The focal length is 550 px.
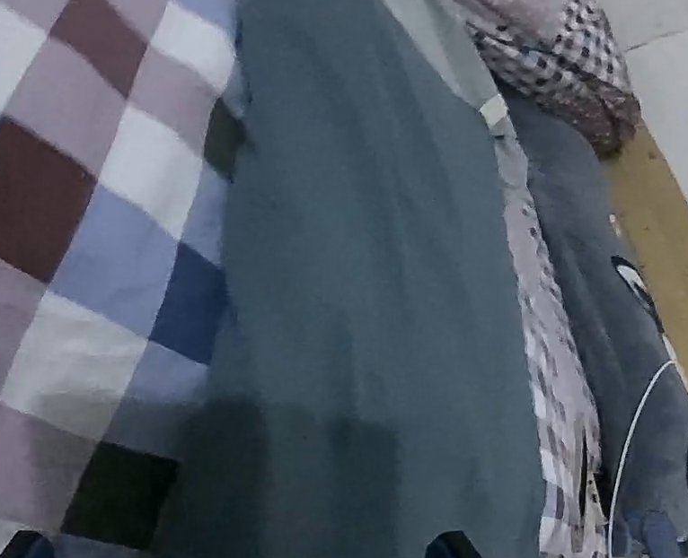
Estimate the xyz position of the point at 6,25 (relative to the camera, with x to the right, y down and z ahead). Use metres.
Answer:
(-0.064, -0.057, 0.089)

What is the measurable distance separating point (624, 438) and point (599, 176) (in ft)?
2.173

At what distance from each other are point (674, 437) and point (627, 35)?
1340mm

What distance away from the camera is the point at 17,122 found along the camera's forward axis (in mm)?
90

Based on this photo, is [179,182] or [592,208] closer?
[179,182]

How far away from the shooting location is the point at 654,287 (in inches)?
46.15

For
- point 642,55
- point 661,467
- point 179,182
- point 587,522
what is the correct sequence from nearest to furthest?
point 179,182, point 587,522, point 661,467, point 642,55

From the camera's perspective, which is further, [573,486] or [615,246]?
[615,246]

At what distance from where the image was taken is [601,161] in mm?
1366

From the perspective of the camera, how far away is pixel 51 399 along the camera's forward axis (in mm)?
97

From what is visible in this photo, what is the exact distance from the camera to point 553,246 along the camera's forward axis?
990mm

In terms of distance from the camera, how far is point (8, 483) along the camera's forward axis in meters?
0.089

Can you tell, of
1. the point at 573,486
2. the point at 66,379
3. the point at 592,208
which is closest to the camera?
the point at 66,379

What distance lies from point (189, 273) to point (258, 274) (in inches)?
0.89

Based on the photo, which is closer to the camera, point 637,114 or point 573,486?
point 573,486

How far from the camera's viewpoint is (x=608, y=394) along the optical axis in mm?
835

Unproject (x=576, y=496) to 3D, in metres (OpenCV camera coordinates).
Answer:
(0.244, 0.203, 0.492)

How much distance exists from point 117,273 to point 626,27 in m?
1.873

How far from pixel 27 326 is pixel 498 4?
1092 millimetres

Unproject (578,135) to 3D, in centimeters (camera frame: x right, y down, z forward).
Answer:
(58.1, -37.0, 123.7)

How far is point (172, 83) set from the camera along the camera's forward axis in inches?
5.15

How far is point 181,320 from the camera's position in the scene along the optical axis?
0.404ft
